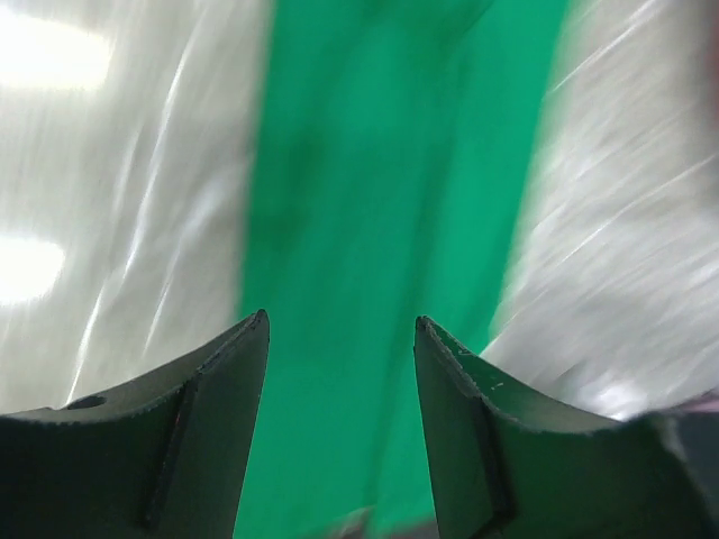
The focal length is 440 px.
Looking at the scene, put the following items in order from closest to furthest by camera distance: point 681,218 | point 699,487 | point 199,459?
point 699,487, point 199,459, point 681,218

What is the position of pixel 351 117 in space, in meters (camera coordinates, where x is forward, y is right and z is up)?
(0.242, -0.004, 0.085)

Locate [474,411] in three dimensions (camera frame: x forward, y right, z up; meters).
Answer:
(0.075, 0.020, -0.024)

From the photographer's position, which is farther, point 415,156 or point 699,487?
point 415,156

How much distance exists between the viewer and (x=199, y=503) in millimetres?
88

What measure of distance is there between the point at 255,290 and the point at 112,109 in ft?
0.38

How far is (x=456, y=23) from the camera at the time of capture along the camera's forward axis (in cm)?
24.9

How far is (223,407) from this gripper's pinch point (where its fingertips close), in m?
0.06

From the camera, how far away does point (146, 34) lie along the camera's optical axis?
0.635ft

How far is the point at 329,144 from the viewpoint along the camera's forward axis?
242 mm

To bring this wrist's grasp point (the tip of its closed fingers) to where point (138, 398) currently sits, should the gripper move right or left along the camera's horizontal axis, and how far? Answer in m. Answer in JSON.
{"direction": "left", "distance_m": 0.033}

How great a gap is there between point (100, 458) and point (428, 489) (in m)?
0.38

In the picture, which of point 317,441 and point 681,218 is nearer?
point 317,441

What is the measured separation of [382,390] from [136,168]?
21.6cm

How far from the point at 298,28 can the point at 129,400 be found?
0.670 ft

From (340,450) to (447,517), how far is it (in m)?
0.24

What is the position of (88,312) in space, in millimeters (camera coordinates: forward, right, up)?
(220, -136, -20)

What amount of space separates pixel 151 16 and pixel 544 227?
0.30 meters

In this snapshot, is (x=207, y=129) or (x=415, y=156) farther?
(x=415, y=156)

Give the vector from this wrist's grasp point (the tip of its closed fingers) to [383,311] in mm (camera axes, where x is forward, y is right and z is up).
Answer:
(149, 23, -9)

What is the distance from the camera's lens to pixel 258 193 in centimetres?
23.7

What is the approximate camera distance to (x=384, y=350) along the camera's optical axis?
311 millimetres

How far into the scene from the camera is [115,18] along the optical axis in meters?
0.19

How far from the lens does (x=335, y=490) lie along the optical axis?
1.097 feet

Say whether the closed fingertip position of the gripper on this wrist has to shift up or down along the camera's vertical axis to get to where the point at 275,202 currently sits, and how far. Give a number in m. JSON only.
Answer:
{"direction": "up", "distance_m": 0.056}

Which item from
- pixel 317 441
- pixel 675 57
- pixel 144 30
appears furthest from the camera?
pixel 675 57

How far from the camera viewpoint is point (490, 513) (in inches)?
2.64
